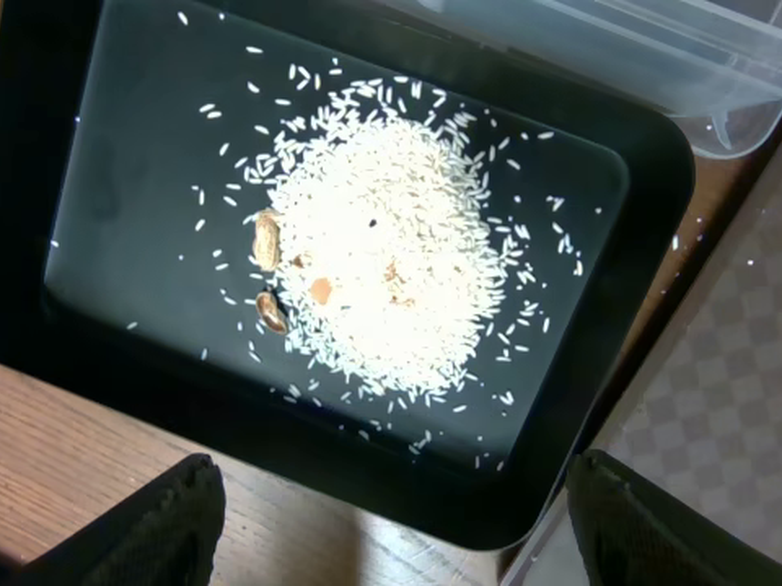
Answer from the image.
The TCP must translate sideways to align with the black tray near (44, 308), by 17.6 centimeters left.
The forward offset of the black tray near (44, 308) from the gripper's fingertips along the gripper's axis is 16.6 centimeters.
